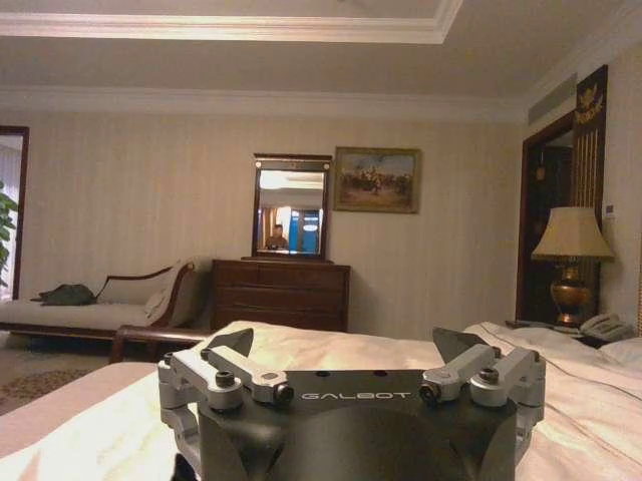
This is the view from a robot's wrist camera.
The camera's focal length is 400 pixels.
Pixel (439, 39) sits 268 cm from the camera.
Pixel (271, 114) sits 368 cm from the camera.
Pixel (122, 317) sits 307 cm from the camera.
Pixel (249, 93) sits 369 cm from the camera.
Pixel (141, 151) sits 372 cm from the camera.
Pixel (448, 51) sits 283 cm from the camera.
